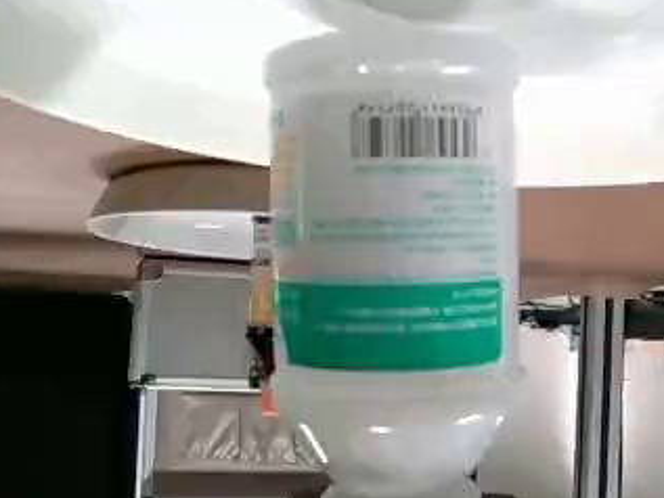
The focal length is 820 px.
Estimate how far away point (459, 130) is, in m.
0.127
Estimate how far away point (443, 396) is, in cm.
12.5
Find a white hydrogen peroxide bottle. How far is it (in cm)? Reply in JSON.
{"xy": [392, 178], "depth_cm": 12.4}
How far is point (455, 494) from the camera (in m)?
0.136
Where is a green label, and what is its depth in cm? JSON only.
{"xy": [388, 325], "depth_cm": 12.4}
